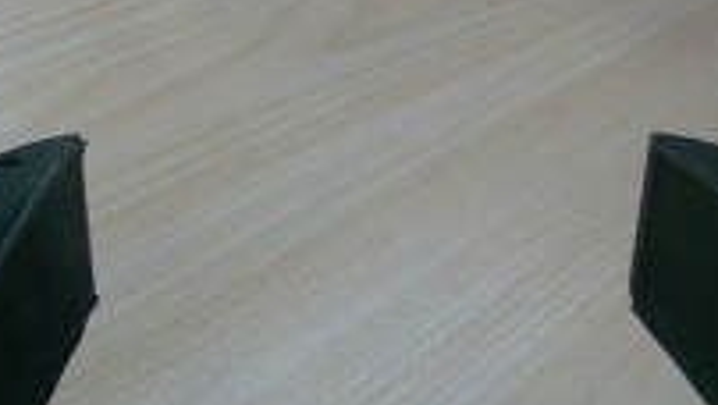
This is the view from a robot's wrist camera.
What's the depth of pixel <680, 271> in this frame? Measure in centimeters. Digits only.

9.5

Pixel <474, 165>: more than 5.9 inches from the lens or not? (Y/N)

Y

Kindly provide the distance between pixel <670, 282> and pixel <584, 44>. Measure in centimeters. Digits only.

17.5

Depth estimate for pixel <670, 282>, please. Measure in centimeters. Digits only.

9.8

